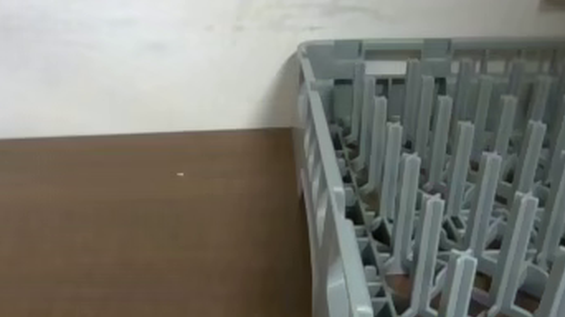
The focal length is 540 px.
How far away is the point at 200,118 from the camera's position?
2.027 feet

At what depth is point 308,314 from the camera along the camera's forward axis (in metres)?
0.352

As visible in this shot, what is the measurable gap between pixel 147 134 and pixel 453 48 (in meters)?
0.351

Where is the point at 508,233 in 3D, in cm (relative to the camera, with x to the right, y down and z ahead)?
(13.7, 4.6, 32.2)

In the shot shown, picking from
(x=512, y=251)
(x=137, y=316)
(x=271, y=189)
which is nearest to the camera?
(x=512, y=251)

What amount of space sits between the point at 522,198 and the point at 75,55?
0.469m

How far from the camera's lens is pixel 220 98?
60.9 centimetres

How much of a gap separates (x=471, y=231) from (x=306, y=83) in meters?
0.178

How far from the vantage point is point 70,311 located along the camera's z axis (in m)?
0.357

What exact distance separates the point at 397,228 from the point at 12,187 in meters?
0.368

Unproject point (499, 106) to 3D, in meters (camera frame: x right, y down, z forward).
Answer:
(0.237, -0.056, 0.586)

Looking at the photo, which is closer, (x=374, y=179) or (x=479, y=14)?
(x=374, y=179)

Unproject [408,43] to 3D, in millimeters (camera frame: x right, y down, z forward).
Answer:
(135, -122, 578)

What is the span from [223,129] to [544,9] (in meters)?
0.381

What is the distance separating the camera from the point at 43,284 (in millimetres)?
382

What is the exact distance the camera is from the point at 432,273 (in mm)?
327

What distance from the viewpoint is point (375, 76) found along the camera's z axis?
585mm

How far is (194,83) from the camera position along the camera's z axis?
0.599 m

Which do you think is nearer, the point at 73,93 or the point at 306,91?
the point at 306,91

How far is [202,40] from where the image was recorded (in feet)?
1.896

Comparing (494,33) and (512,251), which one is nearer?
(512,251)

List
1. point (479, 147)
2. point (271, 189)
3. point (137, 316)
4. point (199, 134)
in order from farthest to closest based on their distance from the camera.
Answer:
point (199, 134), point (479, 147), point (271, 189), point (137, 316)

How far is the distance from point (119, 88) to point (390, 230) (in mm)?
351
